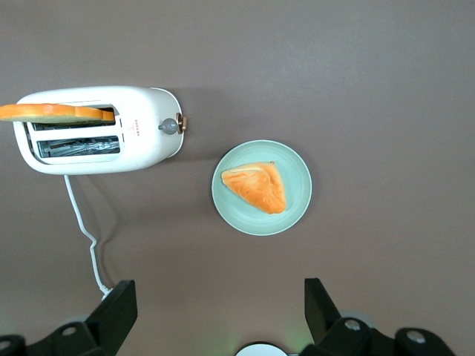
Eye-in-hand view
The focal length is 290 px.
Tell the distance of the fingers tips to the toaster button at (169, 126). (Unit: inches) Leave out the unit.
12.2

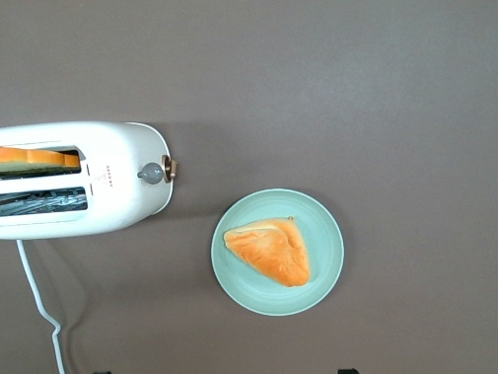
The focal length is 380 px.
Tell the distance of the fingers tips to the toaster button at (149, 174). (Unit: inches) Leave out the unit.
12.4

